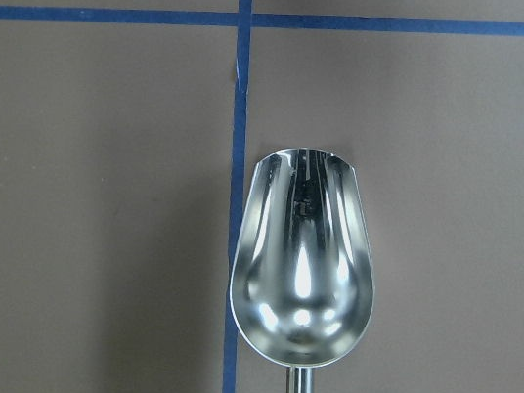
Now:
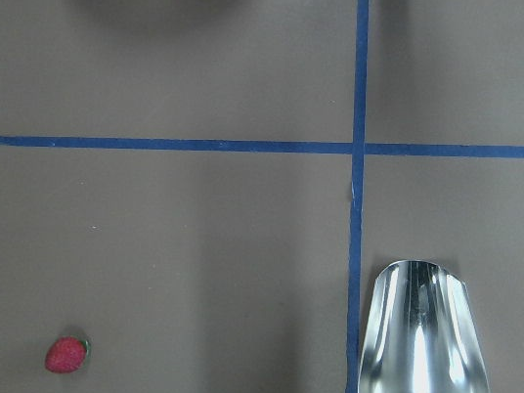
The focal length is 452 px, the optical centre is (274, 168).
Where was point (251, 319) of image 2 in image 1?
[121, 217]
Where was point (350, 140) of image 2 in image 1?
[235, 9]
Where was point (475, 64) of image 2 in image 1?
out of view
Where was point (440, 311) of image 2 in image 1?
[327, 203]
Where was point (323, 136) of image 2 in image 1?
[203, 4]
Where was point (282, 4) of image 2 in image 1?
out of view
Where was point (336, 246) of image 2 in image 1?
[218, 134]
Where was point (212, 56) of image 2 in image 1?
out of view
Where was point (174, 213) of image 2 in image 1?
[28, 96]
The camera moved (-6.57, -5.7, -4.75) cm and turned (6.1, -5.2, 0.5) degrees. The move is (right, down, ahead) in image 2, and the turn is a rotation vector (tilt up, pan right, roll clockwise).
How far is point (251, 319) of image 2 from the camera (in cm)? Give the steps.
In image 1: (121, 217)
Lens distortion: small
Without the rotation = (121, 217) rotated by (-6.1, 5.2, -0.5) degrees = (164, 266)
Disparity in x = 164 - 251 = -87 px
Pixels from centre = 164 - 274 = -110 px
Depth = (focal length × move right - pixels from centre × move ahead) / disparity = (452 × (-6.57) - (-110) × (-4.75)) / (-87) = (-2969.64 - 522.5) / (-87) = -3492.14 / (-87) = 40.1 cm
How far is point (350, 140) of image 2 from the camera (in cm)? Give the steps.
In image 1: (235, 9)
Lens distortion: small
Without the rotation = (235, 9) rotated by (-6.1, 5.2, -0.5) degrees = (276, 62)
Disparity in y = 62 - 140 = -78 px
Pixels from centre = 62 - 168 = -106 px
Depth = (focal length × move down - pixels from centre × move ahead) / disparity = (452 × (-5.7) - (-106) × (-4.75)) / (-78) = (-2576.4 - 503.5) / (-78) = -3079.9 / (-78) = 39.5 cm
